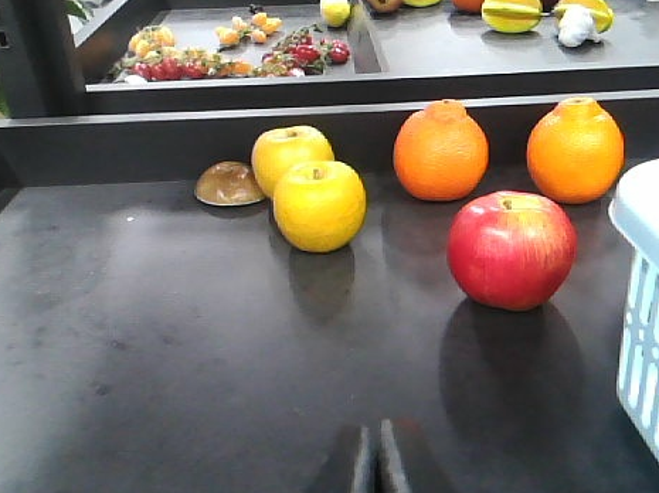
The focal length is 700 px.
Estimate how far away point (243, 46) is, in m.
1.446
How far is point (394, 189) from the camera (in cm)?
73.0
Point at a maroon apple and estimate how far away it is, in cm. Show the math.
Pixel: (510, 244)
Endpoints: (448, 251), (576, 251)
Span in the image = 576 - 448 = 128 px
Real span ≈ 9.1 cm
Depth = focal length · real span / span in the image = 700 · 9.1 / 128 = 49.8 cm
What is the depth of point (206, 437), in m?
0.434
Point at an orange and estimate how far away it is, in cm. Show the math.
Pixel: (574, 155)
Endpoints: (541, 119), (608, 186)
Span in the image = √((608 - 541)² + (186 - 119)²) = 95 px
Real span ≈ 8.9 cm
Depth = focal length · real span / span in the image = 700 · 8.9 / 95 = 65.6 cm
